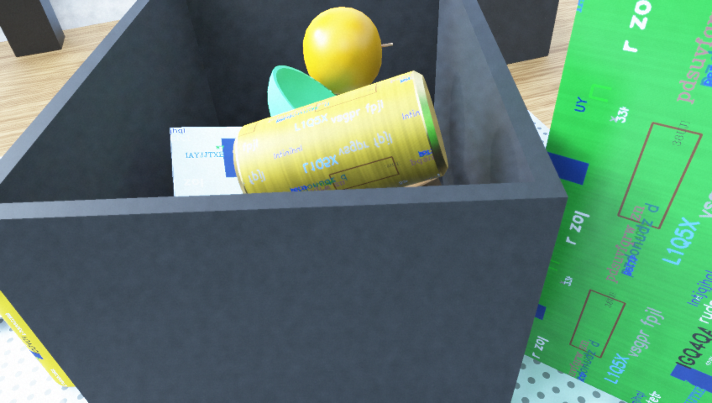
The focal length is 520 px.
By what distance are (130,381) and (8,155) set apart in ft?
0.54

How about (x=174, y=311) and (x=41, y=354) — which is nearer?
(x=174, y=311)

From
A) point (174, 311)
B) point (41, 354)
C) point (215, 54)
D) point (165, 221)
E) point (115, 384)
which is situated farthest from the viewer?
point (215, 54)

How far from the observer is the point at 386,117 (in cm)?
29.2

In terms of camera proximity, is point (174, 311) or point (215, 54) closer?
point (174, 311)

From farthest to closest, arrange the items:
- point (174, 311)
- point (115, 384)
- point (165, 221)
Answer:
point (115, 384) → point (174, 311) → point (165, 221)

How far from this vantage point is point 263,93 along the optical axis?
2.120ft

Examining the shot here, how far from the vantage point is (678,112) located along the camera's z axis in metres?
0.25

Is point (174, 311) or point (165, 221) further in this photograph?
point (174, 311)

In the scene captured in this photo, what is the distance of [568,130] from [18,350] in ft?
1.57

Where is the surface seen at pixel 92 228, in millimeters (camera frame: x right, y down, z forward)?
(-130, 14, 259)

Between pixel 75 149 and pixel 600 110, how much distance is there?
32.4 cm

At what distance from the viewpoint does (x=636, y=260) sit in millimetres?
317

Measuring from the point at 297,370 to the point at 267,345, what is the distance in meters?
0.03

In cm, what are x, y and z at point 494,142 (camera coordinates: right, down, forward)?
(8.9, -3.8, 33.8)

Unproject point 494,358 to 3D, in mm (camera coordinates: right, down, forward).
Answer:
(89, 100, 334)

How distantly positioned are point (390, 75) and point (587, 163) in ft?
1.21

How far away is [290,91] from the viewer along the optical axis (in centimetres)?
43.7

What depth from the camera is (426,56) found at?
61.3cm

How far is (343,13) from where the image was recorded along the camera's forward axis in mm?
438

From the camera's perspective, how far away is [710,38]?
22.9cm

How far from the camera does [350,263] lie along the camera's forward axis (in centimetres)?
27.5

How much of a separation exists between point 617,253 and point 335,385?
20.1 centimetres
